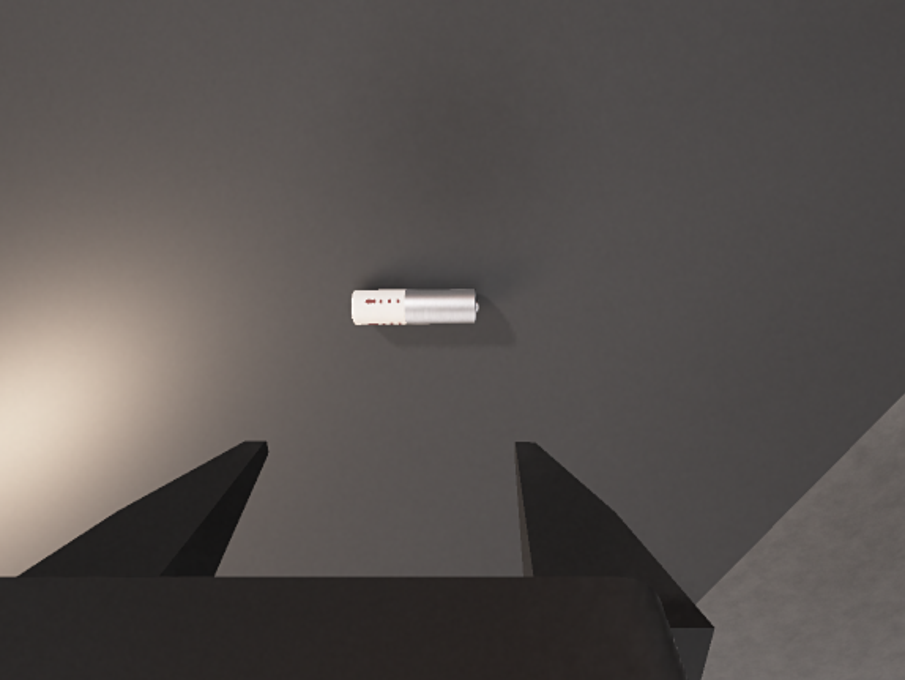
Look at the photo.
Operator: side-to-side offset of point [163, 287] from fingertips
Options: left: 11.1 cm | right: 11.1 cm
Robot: left: 11.1 cm
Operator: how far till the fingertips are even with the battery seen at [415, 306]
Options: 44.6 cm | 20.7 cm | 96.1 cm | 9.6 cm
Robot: 9.6 cm
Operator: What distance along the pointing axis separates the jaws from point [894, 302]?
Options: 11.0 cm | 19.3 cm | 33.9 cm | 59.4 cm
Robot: 11.0 cm
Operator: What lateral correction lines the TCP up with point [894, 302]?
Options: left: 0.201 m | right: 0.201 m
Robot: right: 0.201 m
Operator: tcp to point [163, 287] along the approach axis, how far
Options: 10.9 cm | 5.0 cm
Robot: 10.9 cm
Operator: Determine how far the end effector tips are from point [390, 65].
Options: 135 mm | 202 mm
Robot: 135 mm
